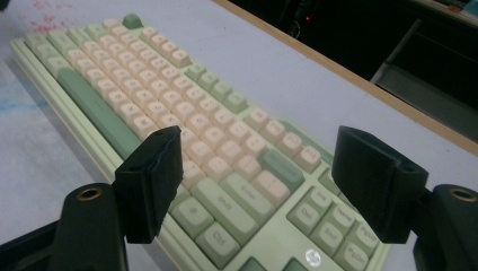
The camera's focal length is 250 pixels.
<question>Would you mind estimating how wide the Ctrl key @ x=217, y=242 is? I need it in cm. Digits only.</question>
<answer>2.1</answer>
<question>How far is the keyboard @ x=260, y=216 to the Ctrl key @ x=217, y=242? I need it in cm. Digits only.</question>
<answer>3.4</answer>
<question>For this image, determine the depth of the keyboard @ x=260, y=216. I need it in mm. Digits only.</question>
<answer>162</answer>
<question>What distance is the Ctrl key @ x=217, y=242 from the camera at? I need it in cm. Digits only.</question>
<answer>14.4</answer>
